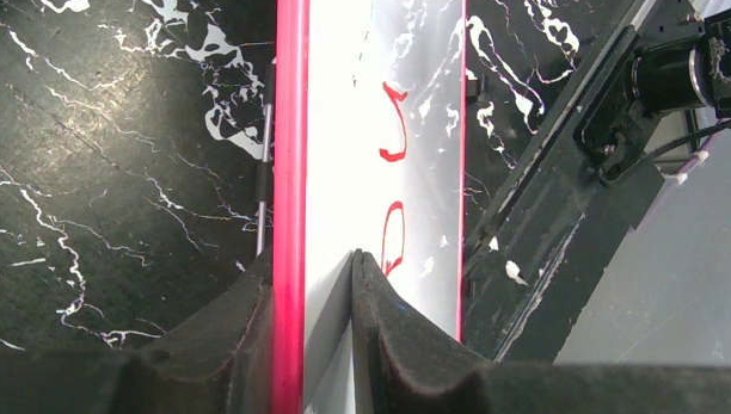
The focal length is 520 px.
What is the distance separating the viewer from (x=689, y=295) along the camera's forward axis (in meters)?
0.54

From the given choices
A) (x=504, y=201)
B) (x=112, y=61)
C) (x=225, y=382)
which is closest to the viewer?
(x=225, y=382)

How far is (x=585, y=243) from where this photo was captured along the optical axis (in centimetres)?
47.7

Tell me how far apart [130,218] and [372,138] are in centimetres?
20.4

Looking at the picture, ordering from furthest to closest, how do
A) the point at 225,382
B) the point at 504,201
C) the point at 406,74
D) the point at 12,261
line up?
the point at 504,201 → the point at 12,261 → the point at 406,74 → the point at 225,382

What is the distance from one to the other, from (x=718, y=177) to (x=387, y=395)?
2.016ft

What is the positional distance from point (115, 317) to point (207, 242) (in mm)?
70

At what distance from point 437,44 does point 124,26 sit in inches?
7.60

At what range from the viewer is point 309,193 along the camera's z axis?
0.11m

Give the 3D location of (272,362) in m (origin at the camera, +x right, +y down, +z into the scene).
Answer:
(-0.019, 0.032, 0.107)

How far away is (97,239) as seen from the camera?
0.961ft

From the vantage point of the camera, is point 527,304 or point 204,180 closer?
point 204,180

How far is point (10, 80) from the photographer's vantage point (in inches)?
10.63

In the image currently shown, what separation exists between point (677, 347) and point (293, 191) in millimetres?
557

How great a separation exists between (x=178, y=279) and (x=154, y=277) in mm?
15

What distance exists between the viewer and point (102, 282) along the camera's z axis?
29.5 cm

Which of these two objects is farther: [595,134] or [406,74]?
[595,134]

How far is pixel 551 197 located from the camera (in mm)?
457

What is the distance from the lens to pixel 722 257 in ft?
1.86

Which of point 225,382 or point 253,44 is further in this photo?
point 253,44

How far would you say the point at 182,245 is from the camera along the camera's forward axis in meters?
0.32

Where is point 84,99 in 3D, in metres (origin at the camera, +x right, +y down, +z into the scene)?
(-0.165, -0.063, 0.288)

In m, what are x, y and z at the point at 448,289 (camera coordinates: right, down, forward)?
(0.038, 0.039, 0.247)
